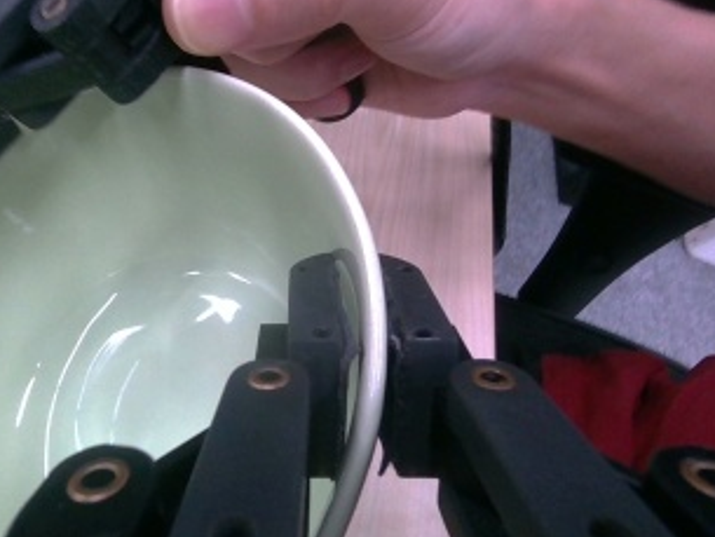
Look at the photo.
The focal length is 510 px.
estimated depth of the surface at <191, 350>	16.7 centimetres
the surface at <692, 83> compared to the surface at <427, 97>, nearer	the surface at <427, 97>
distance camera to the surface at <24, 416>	14.5 centimetres
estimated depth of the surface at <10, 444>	13.7 centimetres
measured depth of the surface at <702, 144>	23.0 centimetres
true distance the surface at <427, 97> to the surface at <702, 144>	13.3 centimetres
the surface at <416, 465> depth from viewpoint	7.9 centimetres
